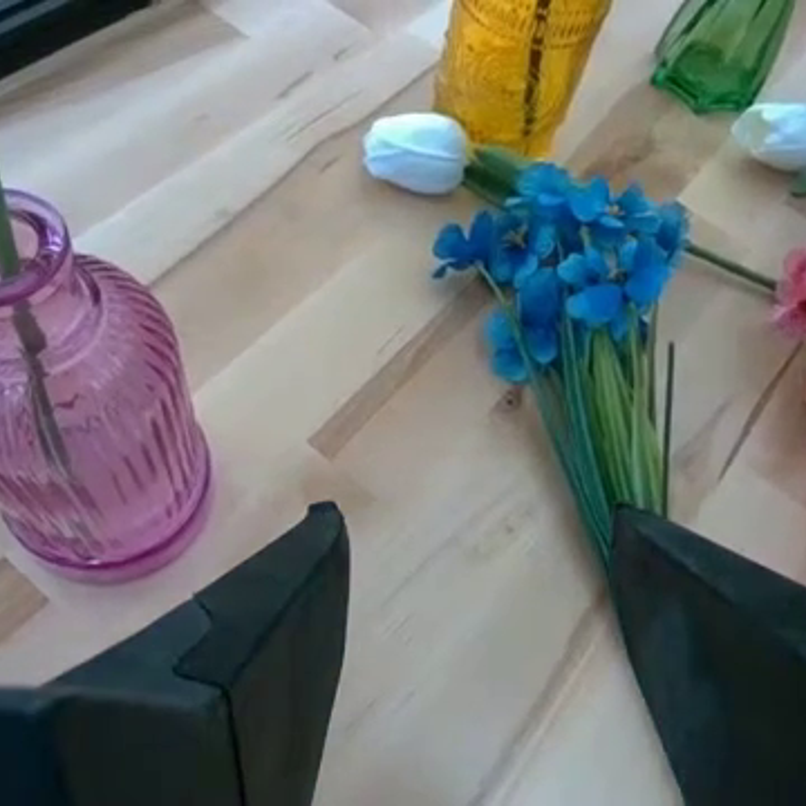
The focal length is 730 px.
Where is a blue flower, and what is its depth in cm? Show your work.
Pixel: (464, 249)
Edges: (433, 252), (493, 235)
Size in pixels = sqrt((493 - 433)^2 + (252 - 235)^2) = 62 px
Actual size: about 2.7 cm
Distance from the camera = focal length * actual size / size in pixels = 730 * 2.7 / 62 = 31.8 cm
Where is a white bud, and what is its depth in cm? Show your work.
Pixel: (415, 144)
Edges: (363, 153), (466, 153)
Size in pixels = 466 - 363 = 103 px
Actual size: about 4.6 cm
Distance from the camera = focal length * actual size / size in pixels = 730 * 4.6 / 103 = 32.6 cm
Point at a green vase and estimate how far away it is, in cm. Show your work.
Pixel: (722, 36)
Edges: (657, 57), (775, 57)
Size in pixels = 775 - 657 = 118 px
Actual size: about 6.0 cm
Distance from the camera = focal length * actual size / size in pixels = 730 * 6.0 / 118 = 37.1 cm
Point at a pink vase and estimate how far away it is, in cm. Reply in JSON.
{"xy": [45, 381], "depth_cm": 15.5}
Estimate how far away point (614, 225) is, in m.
0.276
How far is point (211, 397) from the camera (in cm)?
27.2
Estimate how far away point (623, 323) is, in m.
0.268
